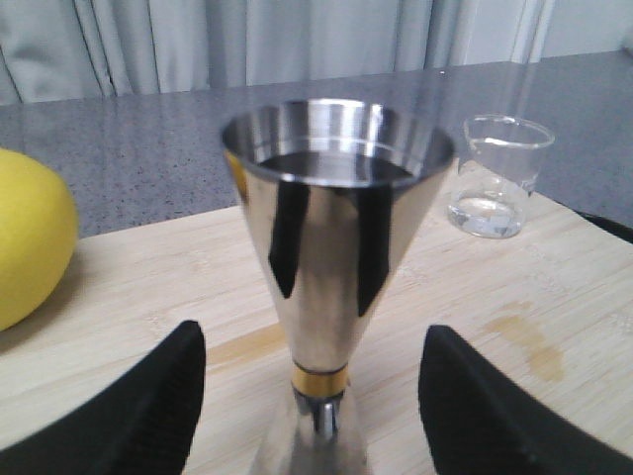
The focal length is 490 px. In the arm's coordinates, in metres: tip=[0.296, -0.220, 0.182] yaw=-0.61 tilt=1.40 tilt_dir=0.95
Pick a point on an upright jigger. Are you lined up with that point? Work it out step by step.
Upright jigger: pixel (331, 268)
Spot straight below the gripper: (313, 372)
Error right in the image ≈ 0.000 m
Error up in the image ≈ -0.014 m (measured in the arm's xy plane; from this camera angle, the point appears above the landing spot)
Image right, in the arm's axes = (cos(yaw), sin(yaw)) = (cos(-0.61), sin(-0.61)) = (0.820, -0.573)
Image up, in the arm's axes = (-sin(yaw), cos(yaw)) = (0.573, 0.820)
Move = error right × image right + error up × image up = 0.000 × (0.820, -0.573) + (-0.014) × (0.573, 0.820) = (-0.008, -0.011) m
Goal = tip + move = (0.296, -0.220) + (-0.008, -0.011) = (0.288, -0.231) m
Distance to move = √((-0.008)² + (-0.011)²) = 0.014 m
Lined up (within 0.02 m)? 0.014 < 0.02, so yes
